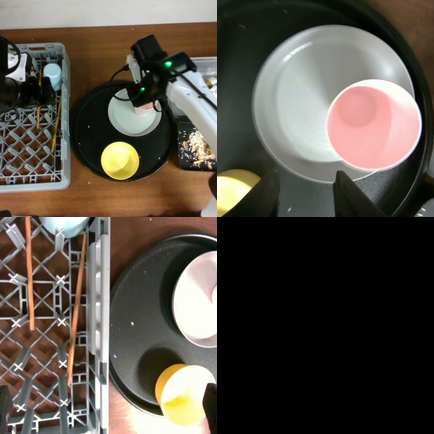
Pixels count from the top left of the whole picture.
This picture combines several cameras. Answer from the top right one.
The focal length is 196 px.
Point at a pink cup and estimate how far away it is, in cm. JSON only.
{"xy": [373, 123], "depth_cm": 23.7}
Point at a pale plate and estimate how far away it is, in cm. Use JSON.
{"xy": [295, 96], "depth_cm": 25.1}
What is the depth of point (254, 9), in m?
0.24
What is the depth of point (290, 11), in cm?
23.7
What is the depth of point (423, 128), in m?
0.23
